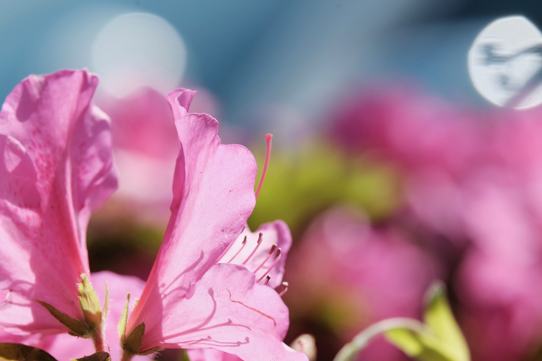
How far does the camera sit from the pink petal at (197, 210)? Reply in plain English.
15.2 centimetres or so.
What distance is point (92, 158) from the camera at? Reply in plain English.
16.0 centimetres, roughly.
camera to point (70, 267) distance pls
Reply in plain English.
About 15.5 centimetres from the camera.
